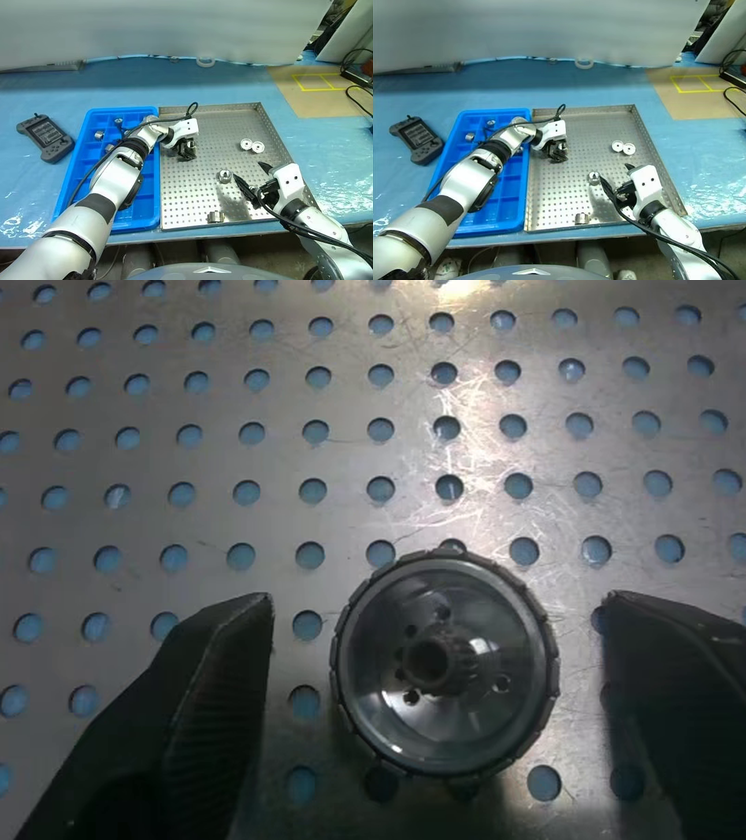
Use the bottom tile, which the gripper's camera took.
camera depth of the point at 340,829 - 10 cm.
depth reading for the point at 475,660 - 9 cm.
the metal rollers at 443,662 depth estimate - 9 cm.
